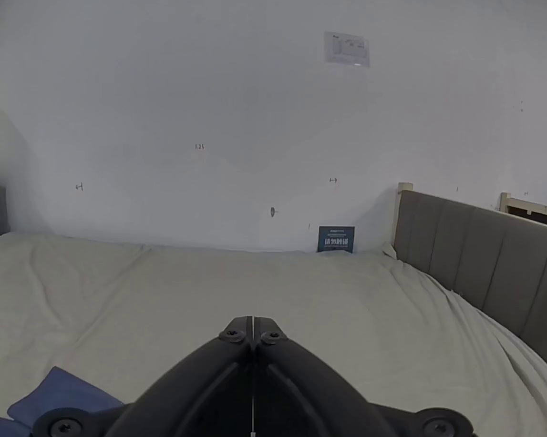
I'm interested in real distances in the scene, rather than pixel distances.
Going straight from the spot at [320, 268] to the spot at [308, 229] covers 10.7 inches.
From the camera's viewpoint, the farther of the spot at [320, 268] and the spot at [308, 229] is the spot at [308, 229].
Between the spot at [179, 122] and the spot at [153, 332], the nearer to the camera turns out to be the spot at [153, 332].
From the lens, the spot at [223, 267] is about 38.5 inches away.
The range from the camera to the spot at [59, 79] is 39.3 inches.
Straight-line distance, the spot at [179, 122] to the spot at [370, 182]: 36.6 inches.
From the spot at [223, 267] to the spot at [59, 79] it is 51.6 inches.
